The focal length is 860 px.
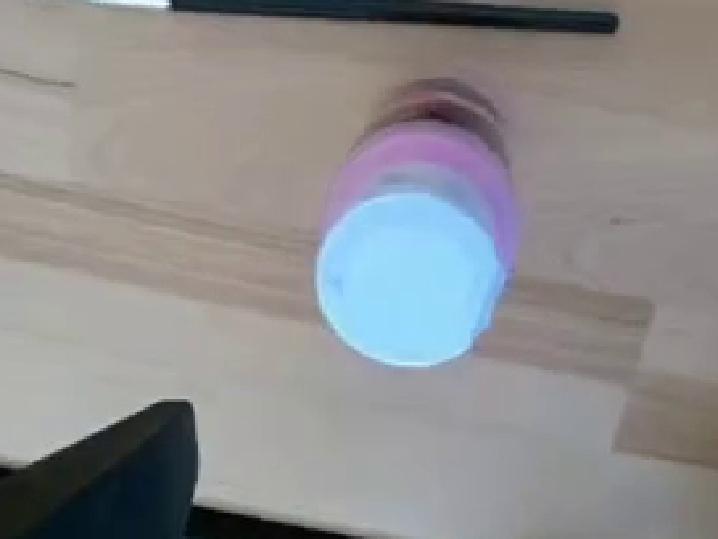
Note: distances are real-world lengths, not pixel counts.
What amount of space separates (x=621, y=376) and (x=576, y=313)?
2.3 centimetres

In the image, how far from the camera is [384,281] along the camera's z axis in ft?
0.399

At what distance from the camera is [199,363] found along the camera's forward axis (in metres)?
0.247

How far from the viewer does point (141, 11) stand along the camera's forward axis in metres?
0.214

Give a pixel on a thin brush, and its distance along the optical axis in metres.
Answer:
(352, 9), 0.203 metres

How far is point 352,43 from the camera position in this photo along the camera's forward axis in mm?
210

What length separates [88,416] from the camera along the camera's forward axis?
0.849 feet

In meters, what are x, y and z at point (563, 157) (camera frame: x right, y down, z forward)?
(0.051, -0.028, 0.212)

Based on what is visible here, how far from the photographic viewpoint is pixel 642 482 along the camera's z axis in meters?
0.241

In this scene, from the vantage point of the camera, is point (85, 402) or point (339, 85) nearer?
point (339, 85)

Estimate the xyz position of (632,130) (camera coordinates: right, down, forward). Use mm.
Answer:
(67, -34, 207)

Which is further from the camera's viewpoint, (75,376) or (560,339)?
(75,376)

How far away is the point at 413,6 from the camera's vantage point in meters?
0.202

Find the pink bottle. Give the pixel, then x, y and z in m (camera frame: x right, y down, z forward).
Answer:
(410, 247), at (0.007, -0.003, 0.120)

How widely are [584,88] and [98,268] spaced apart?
137 mm

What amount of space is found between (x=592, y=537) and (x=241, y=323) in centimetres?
12.1

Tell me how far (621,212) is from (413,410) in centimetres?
8.0

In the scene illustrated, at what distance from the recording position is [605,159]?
210 mm

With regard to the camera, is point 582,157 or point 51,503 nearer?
point 51,503
